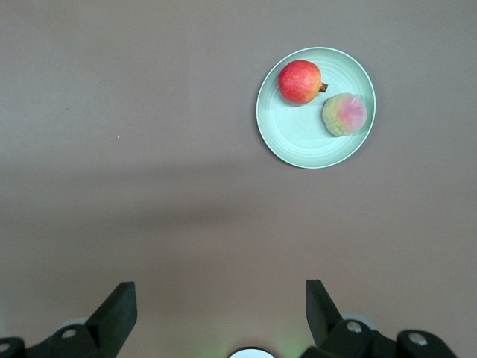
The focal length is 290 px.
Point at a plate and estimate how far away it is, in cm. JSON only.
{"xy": [294, 130], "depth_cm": 57.6}
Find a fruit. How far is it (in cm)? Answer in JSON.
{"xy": [300, 85], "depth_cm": 49.6}
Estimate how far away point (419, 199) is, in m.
0.60
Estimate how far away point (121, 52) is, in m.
0.57
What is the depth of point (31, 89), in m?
0.59
